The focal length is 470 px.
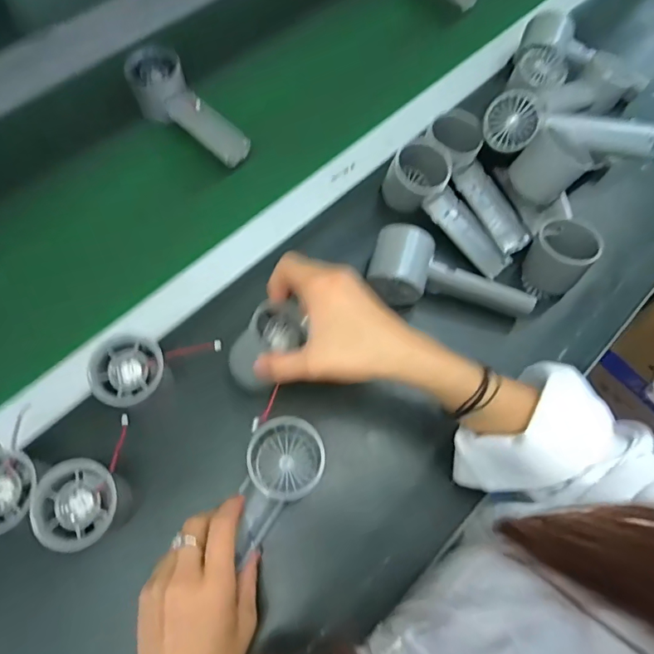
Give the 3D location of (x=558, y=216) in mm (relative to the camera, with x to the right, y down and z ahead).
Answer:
(242, -116, 489)

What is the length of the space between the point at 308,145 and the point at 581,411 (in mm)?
678

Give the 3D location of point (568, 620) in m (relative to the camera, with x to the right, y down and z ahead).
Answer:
(0.097, 0.118, 0.188)

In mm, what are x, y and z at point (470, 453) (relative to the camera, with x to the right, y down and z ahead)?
(108, 94, 349)

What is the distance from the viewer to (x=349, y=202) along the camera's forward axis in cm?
50.5

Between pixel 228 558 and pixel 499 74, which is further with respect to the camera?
pixel 499 74

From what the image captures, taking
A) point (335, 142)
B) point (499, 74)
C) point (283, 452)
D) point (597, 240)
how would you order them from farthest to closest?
point (335, 142) → point (499, 74) → point (597, 240) → point (283, 452)

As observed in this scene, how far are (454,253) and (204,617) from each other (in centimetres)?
37.3

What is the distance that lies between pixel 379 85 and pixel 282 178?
0.23 metres

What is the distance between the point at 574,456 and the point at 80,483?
353mm

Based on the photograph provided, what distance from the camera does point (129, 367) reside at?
0.38 metres

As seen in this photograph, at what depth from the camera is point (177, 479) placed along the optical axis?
407 mm

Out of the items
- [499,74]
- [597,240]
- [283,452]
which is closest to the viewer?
[283,452]

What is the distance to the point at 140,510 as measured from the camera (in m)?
0.39

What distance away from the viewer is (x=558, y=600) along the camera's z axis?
0.20m

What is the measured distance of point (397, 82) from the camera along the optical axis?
773mm

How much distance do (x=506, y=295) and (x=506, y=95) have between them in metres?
0.20

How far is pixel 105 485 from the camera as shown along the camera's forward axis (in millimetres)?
340

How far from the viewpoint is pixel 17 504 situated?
335 millimetres

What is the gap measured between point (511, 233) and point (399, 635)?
375 millimetres

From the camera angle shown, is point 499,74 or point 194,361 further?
point 499,74

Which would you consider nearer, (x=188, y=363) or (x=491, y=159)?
(x=188, y=363)

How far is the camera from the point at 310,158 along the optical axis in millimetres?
854
